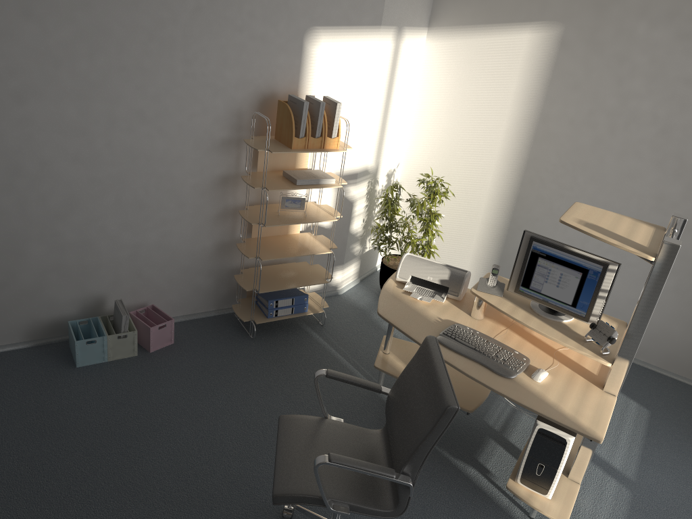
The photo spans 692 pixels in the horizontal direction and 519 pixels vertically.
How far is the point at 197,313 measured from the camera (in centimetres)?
443

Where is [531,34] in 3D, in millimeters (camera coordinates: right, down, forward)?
(1375, -1665, 4441)

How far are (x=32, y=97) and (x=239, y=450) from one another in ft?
7.33

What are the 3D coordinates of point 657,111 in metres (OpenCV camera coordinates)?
(2.16, -1.03, 4.17)

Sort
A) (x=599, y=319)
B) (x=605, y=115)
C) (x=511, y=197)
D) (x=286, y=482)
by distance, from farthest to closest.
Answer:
(x=511, y=197) → (x=605, y=115) → (x=599, y=319) → (x=286, y=482)

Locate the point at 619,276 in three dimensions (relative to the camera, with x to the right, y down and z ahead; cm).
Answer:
(211, 13, 463)

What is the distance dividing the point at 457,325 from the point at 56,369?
2443 millimetres

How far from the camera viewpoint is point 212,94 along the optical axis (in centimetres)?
377

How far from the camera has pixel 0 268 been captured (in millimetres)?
3563

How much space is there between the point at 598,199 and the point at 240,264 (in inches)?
108

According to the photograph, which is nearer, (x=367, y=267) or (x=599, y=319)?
(x=599, y=319)

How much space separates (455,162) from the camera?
16.6 feet

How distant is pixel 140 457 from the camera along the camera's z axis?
3.14 m

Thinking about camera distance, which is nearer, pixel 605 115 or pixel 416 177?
pixel 605 115

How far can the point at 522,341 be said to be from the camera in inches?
131

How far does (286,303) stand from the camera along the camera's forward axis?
14.2ft

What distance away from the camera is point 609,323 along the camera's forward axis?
11.0 feet

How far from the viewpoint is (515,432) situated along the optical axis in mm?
3762

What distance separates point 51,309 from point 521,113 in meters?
3.65

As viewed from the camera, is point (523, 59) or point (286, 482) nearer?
point (286, 482)

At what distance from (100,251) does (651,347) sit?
13.4ft

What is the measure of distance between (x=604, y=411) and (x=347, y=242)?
253 cm

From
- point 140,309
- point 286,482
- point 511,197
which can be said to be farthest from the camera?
point 511,197
